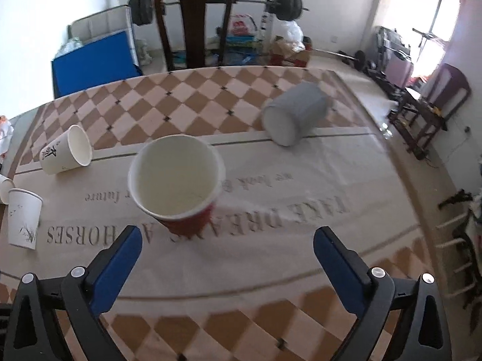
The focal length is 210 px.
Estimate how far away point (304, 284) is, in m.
0.22
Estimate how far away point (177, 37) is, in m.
1.84
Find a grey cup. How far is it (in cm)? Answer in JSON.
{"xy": [296, 116], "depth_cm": 28.5}
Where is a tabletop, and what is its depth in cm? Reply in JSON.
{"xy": [262, 259], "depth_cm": 24.2}
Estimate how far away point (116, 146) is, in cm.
33.4
